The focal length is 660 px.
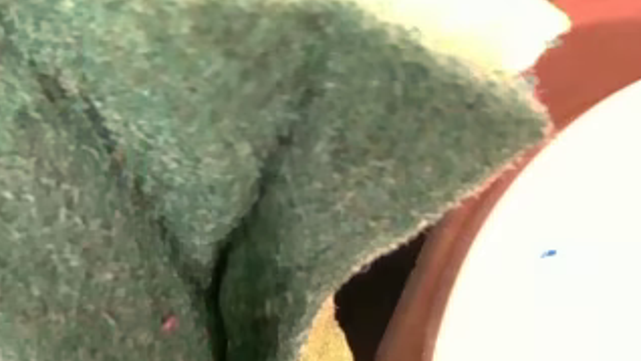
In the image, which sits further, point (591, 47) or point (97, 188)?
point (591, 47)

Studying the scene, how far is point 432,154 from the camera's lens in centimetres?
7.3

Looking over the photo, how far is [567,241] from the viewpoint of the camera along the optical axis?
22.1cm

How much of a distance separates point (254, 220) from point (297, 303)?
0.011 metres

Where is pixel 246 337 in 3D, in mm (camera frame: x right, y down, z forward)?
(-9, 19, 79)

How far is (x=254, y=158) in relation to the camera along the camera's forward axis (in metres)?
0.074

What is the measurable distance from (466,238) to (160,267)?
150 millimetres

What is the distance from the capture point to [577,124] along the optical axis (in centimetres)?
21.4

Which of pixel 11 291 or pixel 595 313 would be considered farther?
pixel 595 313

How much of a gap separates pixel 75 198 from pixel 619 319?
0.213 metres

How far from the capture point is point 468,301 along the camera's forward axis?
0.213 metres

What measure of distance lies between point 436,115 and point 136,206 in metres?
0.034

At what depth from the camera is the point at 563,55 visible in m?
0.211

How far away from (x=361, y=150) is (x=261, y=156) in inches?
0.44

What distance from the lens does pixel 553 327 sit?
0.226 metres

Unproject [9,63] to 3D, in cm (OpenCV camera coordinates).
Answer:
(-3.2, -1.2, 6.3)

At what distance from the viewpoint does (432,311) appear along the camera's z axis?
0.698 ft

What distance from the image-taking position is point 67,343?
69mm

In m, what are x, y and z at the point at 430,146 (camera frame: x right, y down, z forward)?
(0.011, -0.004, 0.073)

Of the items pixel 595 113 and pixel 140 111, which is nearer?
pixel 140 111
